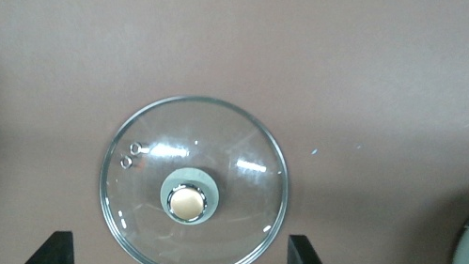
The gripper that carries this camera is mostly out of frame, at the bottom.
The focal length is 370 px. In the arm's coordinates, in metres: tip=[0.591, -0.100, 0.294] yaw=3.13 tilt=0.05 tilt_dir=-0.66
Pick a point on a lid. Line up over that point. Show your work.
Lid: pixel (194, 174)
Where the gripper would land: (206, 152)
Error right in the picture ≈ -0.015 m
Error up in the picture ≈ -0.021 m
Picture right, in the arm's axes = (cos(yaw), sin(yaw)) = (cos(3.13), sin(3.13)) = (-1.000, 0.012)
Picture up, in the arm's axes = (-sin(yaw), cos(yaw)) = (-0.012, -1.000)
Move = error right × picture right + error up × picture up = -0.015 × (-1.000, 0.012) + (-0.021) × (-0.012, -1.000) = (0.015, 0.021) m
Goal = tip + move = (0.591, -0.100) + (0.015, 0.021) = (0.606, -0.079) m
Length of the move = √(0.015² + 0.021²) = 0.026 m
Lined up before the move (within 0.02 m)? 0.026 ≥ 0.02, so no
